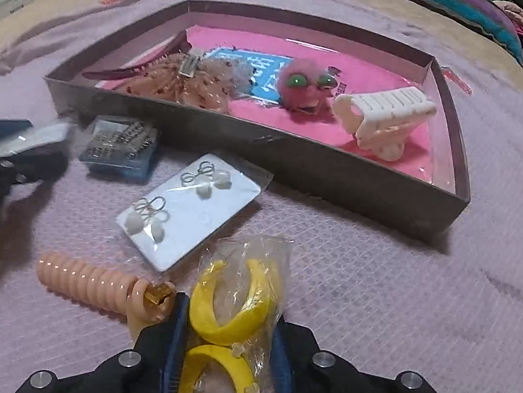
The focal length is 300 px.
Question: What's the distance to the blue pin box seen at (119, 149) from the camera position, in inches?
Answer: 6.2 in.

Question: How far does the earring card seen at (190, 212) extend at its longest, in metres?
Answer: 0.062 m.

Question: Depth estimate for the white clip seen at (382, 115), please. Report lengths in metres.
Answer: 0.146 m.

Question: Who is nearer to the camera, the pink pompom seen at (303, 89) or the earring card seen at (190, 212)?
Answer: The earring card.

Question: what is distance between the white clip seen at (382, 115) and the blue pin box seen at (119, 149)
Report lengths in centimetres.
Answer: 15.3 cm.

